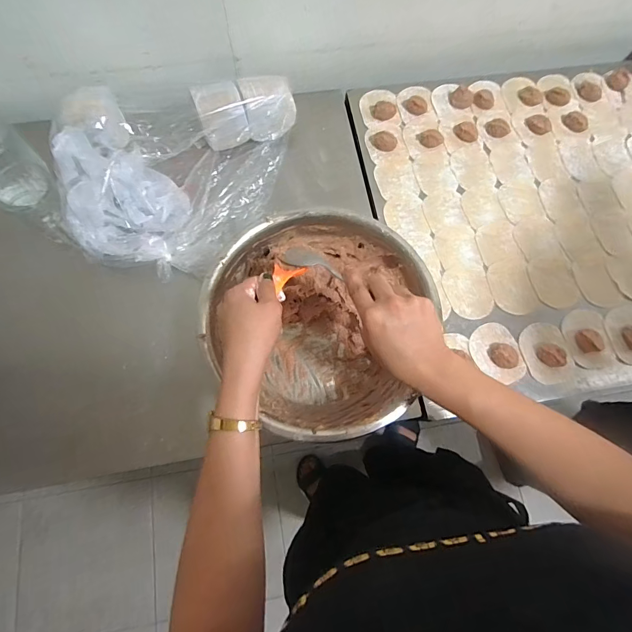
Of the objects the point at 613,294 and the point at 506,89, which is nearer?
the point at 613,294

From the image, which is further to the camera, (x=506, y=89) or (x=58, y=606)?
(x=58, y=606)

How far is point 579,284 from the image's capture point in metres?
0.600

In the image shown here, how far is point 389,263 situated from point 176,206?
0.330m

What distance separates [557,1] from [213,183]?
2.280 ft

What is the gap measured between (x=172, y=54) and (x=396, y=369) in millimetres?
675

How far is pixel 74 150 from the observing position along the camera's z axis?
0.517 meters

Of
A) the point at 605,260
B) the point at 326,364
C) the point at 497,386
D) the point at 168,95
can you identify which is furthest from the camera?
the point at 168,95

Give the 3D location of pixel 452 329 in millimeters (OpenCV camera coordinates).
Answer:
(209, 20, 573)

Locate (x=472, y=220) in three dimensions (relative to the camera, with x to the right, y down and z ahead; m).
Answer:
(0.263, -0.162, 0.629)

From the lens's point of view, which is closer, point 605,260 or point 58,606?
point 605,260

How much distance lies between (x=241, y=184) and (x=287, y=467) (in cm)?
98.5

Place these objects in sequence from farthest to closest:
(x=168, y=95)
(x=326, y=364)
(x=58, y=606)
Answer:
1. (x=58, y=606)
2. (x=168, y=95)
3. (x=326, y=364)

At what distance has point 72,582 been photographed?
48.39 inches

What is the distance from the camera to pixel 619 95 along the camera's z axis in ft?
2.353

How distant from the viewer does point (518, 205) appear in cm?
64.3

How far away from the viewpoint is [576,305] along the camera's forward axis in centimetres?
58.8

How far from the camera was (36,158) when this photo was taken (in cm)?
56.5

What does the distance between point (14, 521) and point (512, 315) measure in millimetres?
1511

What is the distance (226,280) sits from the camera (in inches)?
19.13

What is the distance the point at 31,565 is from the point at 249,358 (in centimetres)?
137.8

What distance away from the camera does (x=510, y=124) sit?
682 millimetres

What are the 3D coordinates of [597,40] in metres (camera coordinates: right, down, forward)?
(0.558, -0.547, 0.731)
